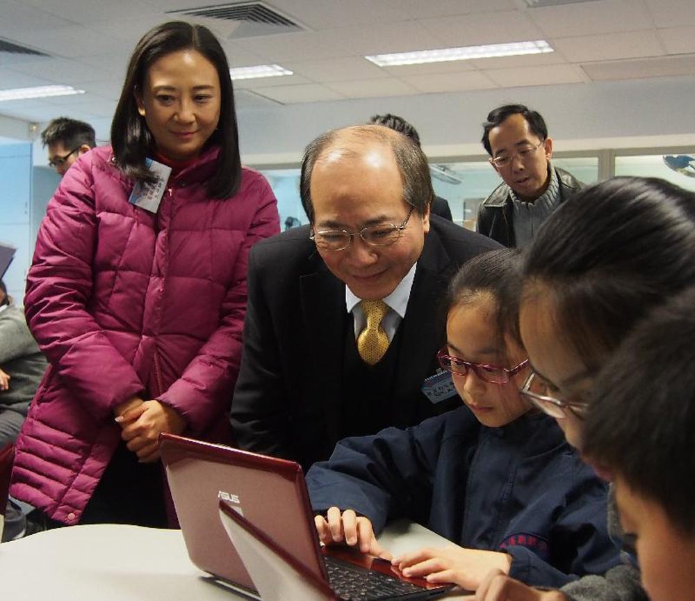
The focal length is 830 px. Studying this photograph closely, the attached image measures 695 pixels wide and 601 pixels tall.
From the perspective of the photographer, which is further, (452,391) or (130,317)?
(130,317)

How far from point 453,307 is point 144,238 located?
30.5 inches

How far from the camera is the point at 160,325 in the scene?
1825 millimetres

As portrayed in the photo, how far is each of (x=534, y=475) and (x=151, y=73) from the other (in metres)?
1.22

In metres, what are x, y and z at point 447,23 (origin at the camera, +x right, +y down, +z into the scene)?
(0.67, -1.86, 5.61)

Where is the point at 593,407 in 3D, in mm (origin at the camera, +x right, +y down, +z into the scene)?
(172, 75, 584)

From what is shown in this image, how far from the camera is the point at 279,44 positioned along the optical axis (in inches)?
248

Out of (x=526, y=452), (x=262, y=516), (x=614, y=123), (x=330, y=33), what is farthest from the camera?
(x=614, y=123)

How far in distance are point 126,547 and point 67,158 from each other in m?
2.96

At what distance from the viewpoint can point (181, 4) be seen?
5.49m

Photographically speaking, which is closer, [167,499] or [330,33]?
[167,499]

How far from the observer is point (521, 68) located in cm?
685

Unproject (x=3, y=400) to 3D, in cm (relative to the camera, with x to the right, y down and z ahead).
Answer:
(-133, 38, 322)

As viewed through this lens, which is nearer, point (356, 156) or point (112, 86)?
point (356, 156)

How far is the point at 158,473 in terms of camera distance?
183 centimetres

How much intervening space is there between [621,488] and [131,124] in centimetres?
161

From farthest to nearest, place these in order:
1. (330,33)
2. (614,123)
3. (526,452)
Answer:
(614,123) > (330,33) > (526,452)

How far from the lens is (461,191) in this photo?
8.58 metres

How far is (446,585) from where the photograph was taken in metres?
1.08

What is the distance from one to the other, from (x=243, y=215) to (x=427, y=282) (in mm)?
527

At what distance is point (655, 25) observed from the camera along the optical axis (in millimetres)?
5520

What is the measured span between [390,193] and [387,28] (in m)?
4.62

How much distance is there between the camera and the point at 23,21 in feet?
19.5
